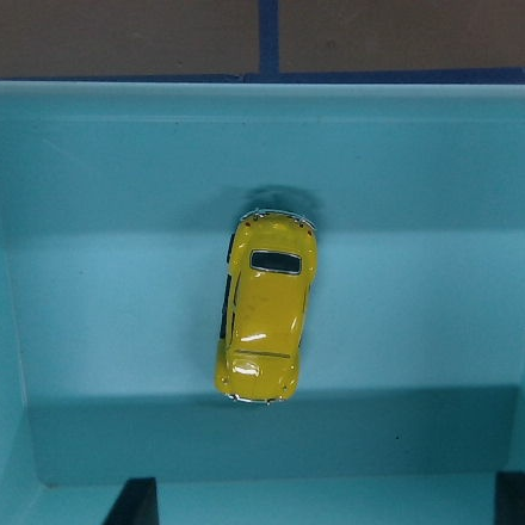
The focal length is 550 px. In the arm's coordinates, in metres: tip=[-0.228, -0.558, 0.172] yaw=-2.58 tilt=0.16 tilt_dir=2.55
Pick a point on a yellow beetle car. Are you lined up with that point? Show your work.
Yellow beetle car: at (272, 247)
Where the gripper would land: (287, 335)
Error right in the image ≈ -0.007 m
Error up in the image ≈ 0.048 m
Image right, in the arm's axes = (cos(yaw), sin(yaw)) = (cos(-2.58), sin(-2.58)) = (-0.846, -0.533)
Image up, in the arm's axes = (-sin(yaw), cos(yaw)) = (0.533, -0.846)
Move = error right · image right + error up · image up = -0.007 · (-0.846, -0.533) + 0.048 · (0.533, -0.846) = (0.032, -0.037) m
Target = tip + move = (-0.228, -0.558) + (0.032, -0.037) = (-0.196, -0.595) m
Distance to move = √(0.032² + (-0.037)²) = 0.049 m
Lined up (within 0.02 m)? 0.049 ≥ 0.02, so no
